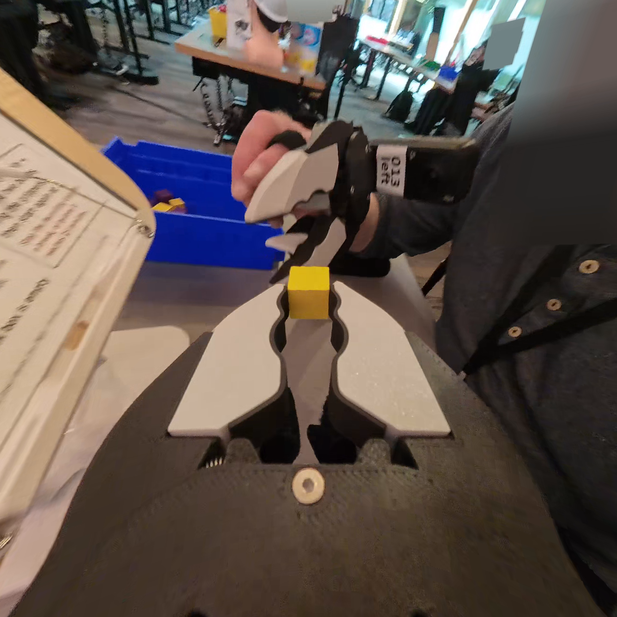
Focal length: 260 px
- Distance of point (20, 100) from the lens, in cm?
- 18.7 centimetres.
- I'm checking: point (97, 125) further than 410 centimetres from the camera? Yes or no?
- No.
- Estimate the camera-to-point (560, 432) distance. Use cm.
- 25.3 centimetres.
